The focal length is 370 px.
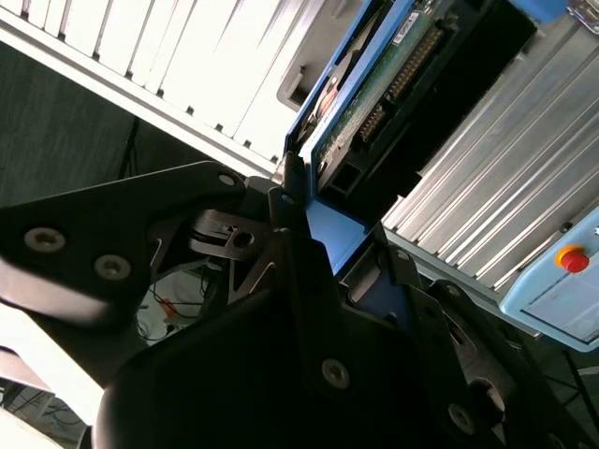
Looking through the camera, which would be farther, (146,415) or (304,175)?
(304,175)

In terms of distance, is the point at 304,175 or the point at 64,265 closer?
the point at 64,265

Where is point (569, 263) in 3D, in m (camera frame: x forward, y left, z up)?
(0.476, -0.352, -0.054)

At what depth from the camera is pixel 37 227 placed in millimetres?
70

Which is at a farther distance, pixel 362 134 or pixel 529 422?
pixel 362 134

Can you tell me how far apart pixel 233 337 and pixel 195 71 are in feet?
1.395

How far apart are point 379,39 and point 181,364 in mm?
130

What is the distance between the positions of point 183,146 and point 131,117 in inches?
7.79

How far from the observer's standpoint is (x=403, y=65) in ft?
0.355

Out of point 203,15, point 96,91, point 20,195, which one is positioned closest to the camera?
point 203,15

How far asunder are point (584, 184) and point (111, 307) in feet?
1.936

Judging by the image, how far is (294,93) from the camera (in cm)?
41.1

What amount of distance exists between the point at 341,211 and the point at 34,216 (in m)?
0.087

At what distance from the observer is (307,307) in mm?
77

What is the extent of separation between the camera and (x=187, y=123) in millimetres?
462

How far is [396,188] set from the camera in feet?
0.403

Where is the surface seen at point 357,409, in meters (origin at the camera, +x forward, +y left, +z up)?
(0.065, -0.010, -0.033)

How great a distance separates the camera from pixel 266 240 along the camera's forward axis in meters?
0.113

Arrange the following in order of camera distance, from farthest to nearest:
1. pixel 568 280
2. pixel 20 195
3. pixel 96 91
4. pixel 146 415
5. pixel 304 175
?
pixel 20 195, pixel 568 280, pixel 96 91, pixel 304 175, pixel 146 415

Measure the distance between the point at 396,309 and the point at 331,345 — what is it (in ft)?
0.119

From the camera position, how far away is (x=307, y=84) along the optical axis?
1.385 ft

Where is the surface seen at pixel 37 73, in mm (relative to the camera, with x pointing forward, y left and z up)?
(1206, 857, 490)

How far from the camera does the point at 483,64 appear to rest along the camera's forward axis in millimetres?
101
